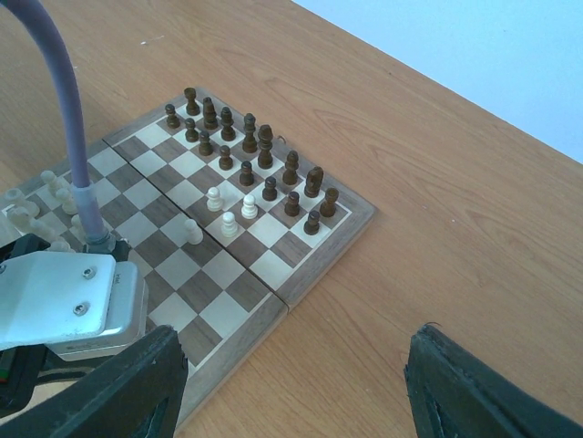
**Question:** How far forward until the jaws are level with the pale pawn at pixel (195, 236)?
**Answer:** 22.0 cm.

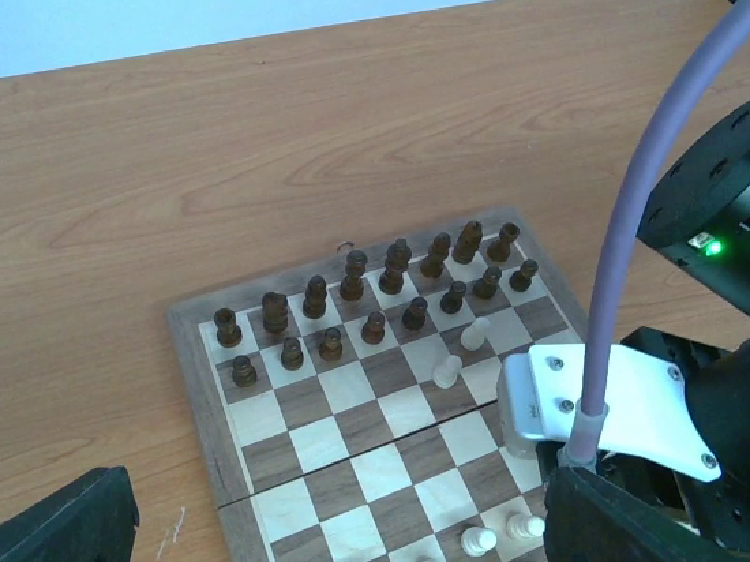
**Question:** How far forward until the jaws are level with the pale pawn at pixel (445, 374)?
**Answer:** 22.6 cm.

